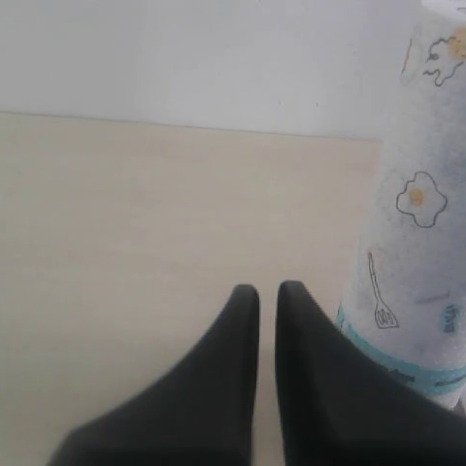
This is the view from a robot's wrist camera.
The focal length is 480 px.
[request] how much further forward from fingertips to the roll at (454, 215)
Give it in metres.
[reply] Around 0.088 metres to go.
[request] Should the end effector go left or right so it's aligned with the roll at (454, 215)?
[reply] right
